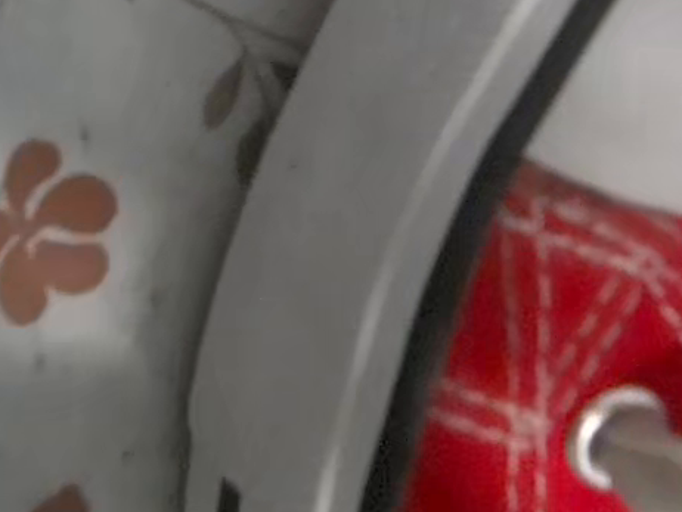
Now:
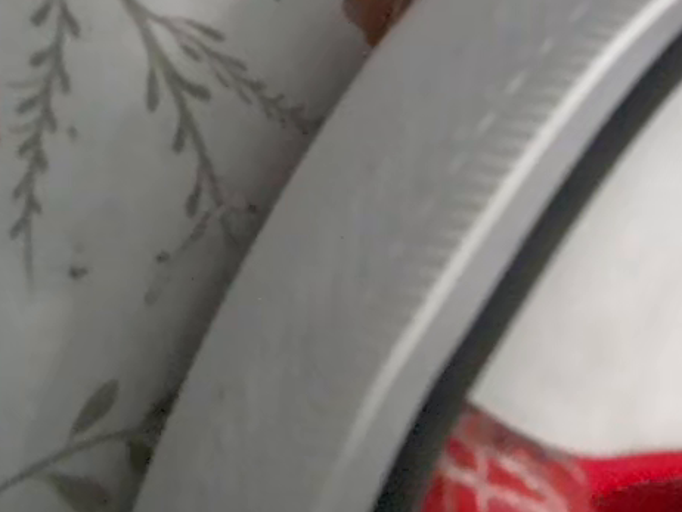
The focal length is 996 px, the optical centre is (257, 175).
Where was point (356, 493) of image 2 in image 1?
moved
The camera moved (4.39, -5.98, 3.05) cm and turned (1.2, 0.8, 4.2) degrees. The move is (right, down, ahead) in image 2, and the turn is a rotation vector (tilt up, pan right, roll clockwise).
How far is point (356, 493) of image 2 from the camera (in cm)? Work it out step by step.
Match in image 1: it moved, so can't triangulate
Depth by eye ≈ 7.9 cm
